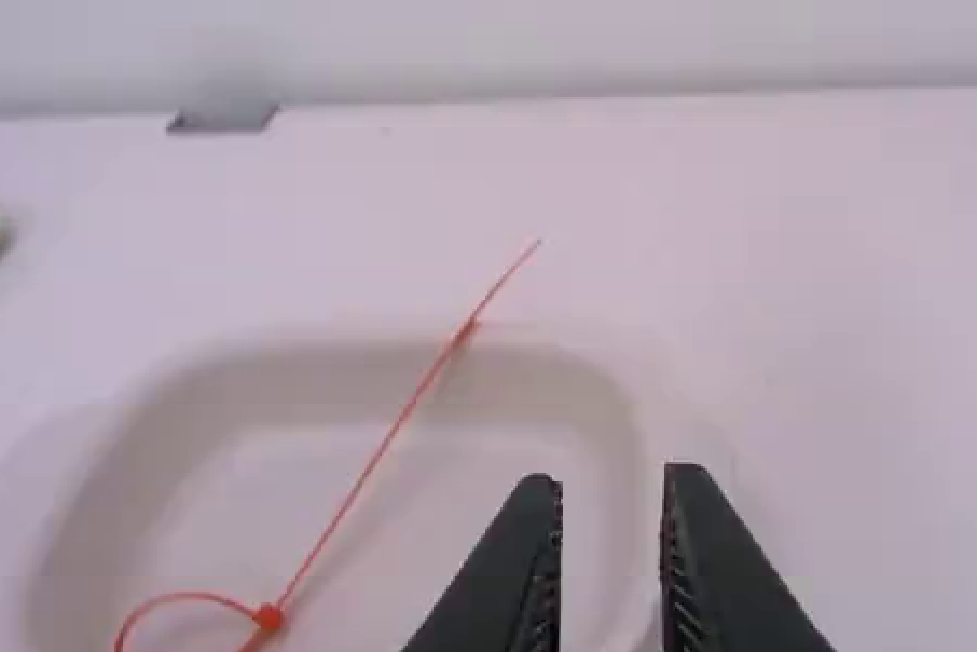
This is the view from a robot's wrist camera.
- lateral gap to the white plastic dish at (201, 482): Left by 15.1 cm.
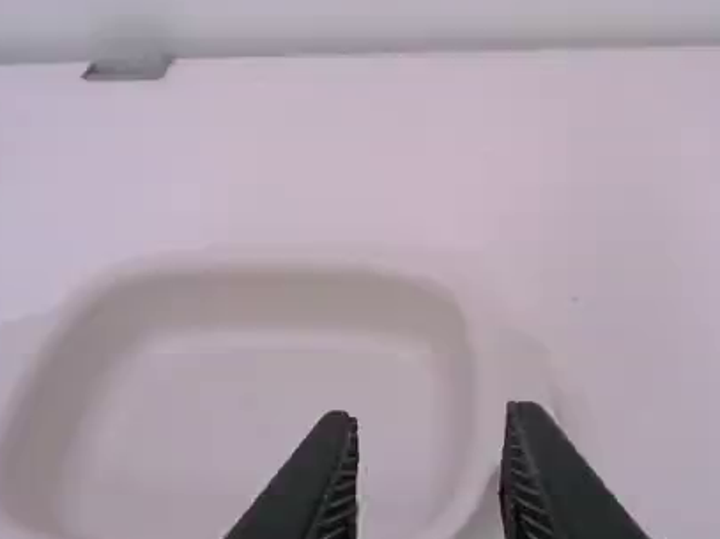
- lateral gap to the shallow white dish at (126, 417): Left by 13.5 cm.
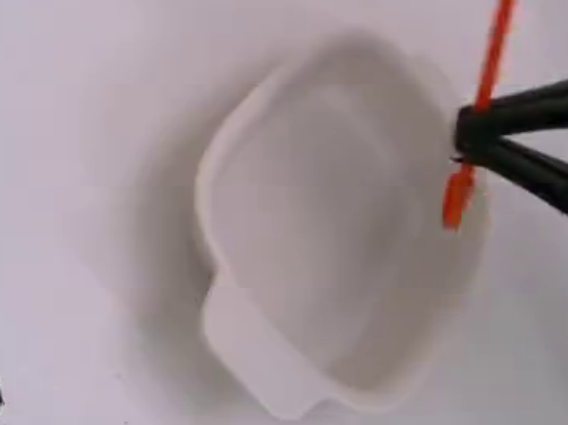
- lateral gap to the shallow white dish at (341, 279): Right by 2.2 cm.
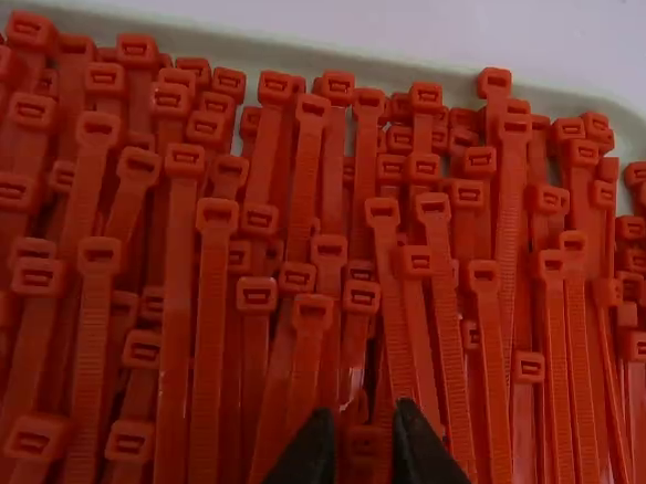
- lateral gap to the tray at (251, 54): Left by 3.3 cm.
